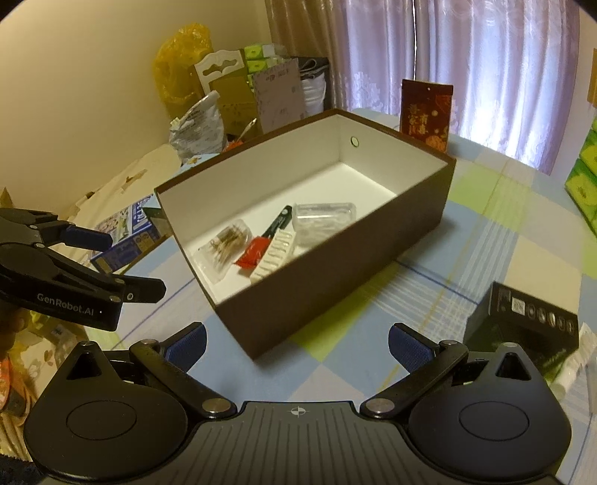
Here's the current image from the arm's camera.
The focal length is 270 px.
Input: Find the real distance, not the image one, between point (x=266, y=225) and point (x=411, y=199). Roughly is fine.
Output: 22 centimetres
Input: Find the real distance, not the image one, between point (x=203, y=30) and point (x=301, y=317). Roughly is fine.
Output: 164 centimetres
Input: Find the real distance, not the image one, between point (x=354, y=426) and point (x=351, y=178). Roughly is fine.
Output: 47 centimetres
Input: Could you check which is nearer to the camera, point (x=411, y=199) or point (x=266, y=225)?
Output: point (x=411, y=199)
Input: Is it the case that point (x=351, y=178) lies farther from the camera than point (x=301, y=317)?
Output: yes
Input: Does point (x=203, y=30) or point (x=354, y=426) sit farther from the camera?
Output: point (x=203, y=30)
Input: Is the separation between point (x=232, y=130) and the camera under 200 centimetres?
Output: yes
